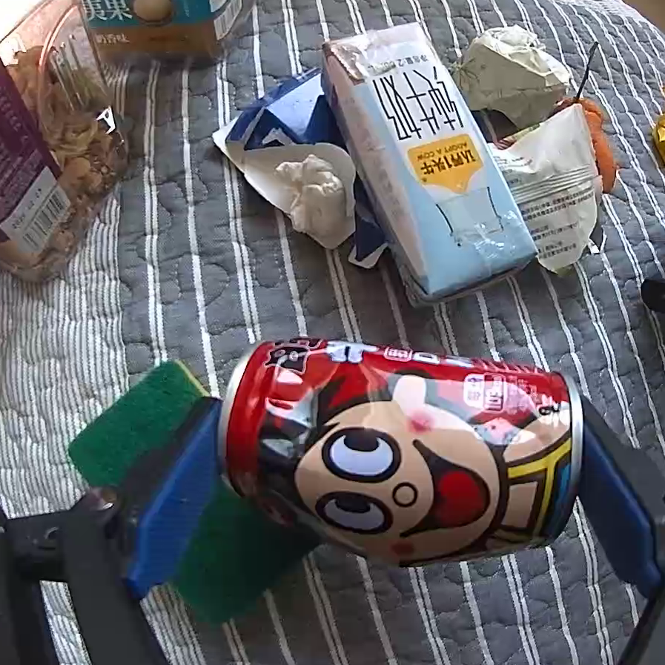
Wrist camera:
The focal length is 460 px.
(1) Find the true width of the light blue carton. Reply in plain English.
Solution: Close to 51 mm.
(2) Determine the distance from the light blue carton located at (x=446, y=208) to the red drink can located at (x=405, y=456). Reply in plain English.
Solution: Looks like 100 mm.
